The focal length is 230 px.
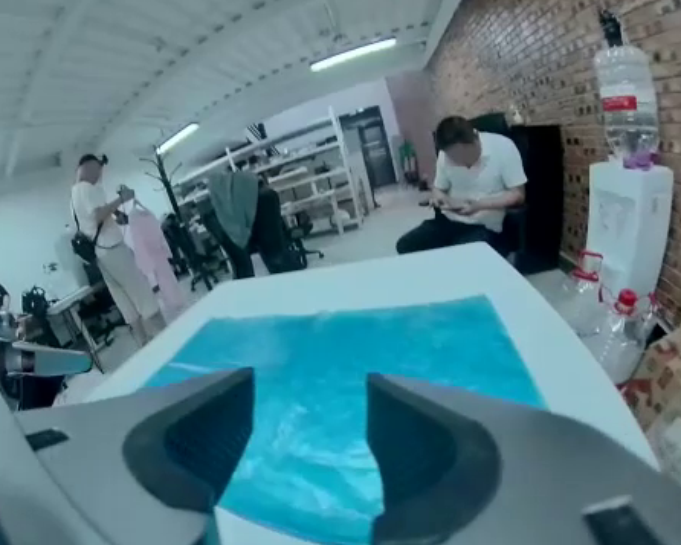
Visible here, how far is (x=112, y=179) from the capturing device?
2.629 meters

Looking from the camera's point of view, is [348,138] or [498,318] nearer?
[498,318]

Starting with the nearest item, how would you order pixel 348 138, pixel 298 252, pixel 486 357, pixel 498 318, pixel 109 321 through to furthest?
1. pixel 486 357
2. pixel 498 318
3. pixel 298 252
4. pixel 109 321
5. pixel 348 138

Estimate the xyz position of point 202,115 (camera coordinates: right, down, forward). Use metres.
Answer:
(-2.450, -2.880, 3.185)

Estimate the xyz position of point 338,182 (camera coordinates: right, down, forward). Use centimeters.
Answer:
(-1.8, -155.9, 381.4)

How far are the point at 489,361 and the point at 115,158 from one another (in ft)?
17.386

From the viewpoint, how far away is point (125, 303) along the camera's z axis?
1.507 meters

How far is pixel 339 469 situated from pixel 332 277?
0.414 metres

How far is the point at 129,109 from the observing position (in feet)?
6.196

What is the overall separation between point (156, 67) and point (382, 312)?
341.5 centimetres

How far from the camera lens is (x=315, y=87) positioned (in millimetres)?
3191

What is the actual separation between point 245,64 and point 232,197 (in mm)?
2843

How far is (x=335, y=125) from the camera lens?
3.030 metres

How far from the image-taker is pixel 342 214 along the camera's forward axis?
3.523 metres

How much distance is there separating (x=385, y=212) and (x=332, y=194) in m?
1.406

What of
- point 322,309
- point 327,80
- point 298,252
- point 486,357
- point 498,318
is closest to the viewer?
point 486,357

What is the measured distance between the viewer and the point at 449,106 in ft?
8.794

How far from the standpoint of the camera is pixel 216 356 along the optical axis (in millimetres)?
365

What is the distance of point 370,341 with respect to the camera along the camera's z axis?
0.333m

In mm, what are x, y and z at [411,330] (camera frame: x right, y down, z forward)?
(104, 85, 331)

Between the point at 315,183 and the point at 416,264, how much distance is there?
3.223 metres

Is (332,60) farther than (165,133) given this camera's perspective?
No
